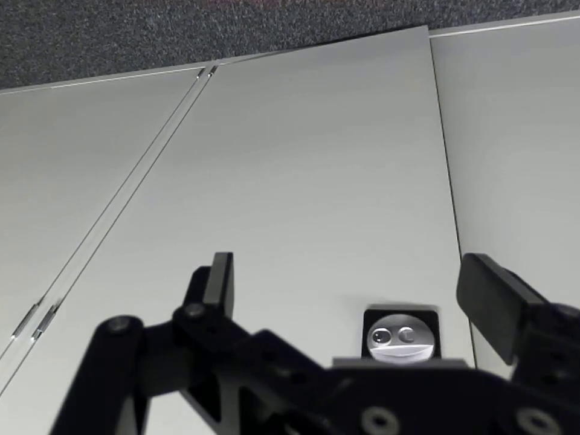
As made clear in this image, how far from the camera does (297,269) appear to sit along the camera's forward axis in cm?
62.1

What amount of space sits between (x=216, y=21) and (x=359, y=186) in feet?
2.80

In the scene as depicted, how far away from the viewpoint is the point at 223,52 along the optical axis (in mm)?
1340

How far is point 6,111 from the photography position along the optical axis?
1410mm

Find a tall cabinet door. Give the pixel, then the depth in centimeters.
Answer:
(329, 170), 77.9 centimeters

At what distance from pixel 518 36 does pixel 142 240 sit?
41.29 inches

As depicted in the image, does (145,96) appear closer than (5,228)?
No

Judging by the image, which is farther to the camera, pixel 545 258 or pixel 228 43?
pixel 228 43

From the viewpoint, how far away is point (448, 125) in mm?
873

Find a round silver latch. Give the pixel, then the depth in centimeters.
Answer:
[401,336], 48.7 centimeters

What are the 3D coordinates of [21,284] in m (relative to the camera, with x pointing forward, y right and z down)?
(0.730, -0.494, 0.123)

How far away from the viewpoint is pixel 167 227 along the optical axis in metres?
0.76

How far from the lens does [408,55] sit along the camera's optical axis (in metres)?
1.06

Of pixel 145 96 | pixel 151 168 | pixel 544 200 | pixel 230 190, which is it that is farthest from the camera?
pixel 145 96

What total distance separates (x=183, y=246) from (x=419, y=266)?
387 millimetres

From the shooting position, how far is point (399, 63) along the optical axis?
1.03 metres

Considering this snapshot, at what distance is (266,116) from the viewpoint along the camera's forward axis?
0.98m

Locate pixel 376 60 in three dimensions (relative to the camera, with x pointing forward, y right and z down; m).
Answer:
(1.080, 0.221, -0.406)

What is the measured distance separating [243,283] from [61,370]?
0.959ft
